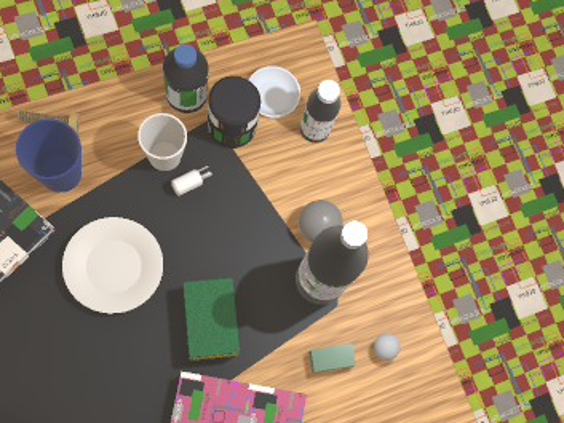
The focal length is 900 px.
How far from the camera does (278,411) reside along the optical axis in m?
1.262

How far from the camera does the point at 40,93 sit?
2.291 metres

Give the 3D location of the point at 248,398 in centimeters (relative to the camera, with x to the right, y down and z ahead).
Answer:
(-4.7, 26.5, 126.3)

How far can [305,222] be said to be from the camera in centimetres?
130.9

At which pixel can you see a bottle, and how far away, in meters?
(186, 79), 1.287 meters

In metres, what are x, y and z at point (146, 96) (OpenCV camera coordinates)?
(-0.204, -0.173, 1.393)

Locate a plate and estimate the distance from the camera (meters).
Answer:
(112,265), 1.317 meters

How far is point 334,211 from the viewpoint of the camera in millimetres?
1312

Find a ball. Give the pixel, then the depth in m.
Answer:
(318, 217), 1.301 m

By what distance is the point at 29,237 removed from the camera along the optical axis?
4.271 feet

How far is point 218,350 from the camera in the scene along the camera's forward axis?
126.3 centimetres

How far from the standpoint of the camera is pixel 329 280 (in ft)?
3.787

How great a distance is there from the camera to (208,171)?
1360mm
